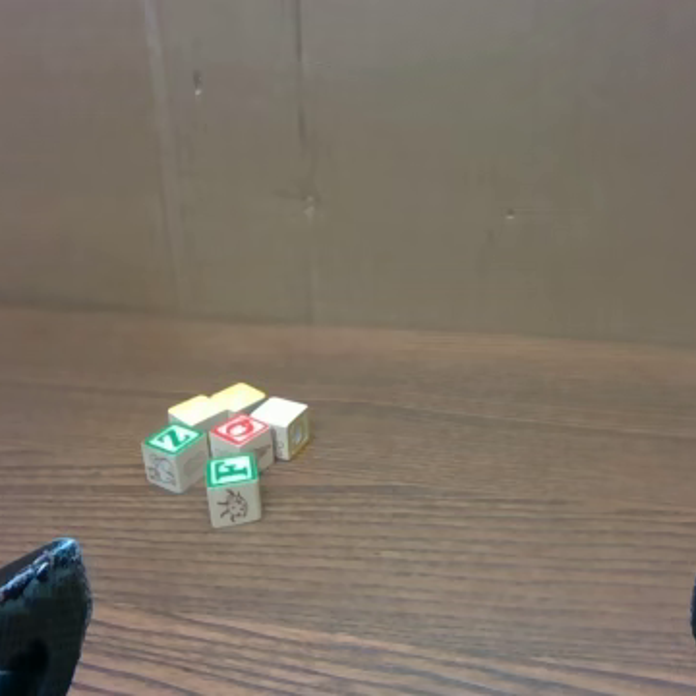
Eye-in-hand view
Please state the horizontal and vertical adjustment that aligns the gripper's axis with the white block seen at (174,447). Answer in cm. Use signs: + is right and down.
(-13.6, 15.2)
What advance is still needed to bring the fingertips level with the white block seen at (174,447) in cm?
26.0
